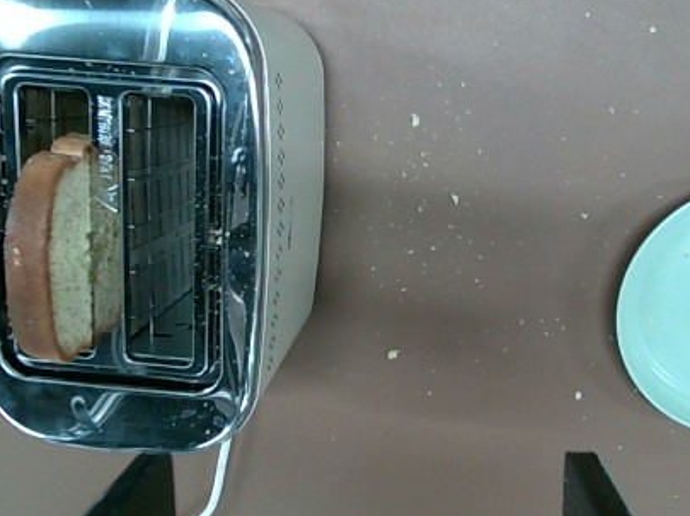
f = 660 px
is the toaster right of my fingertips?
nope
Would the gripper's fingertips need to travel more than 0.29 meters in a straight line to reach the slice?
nope
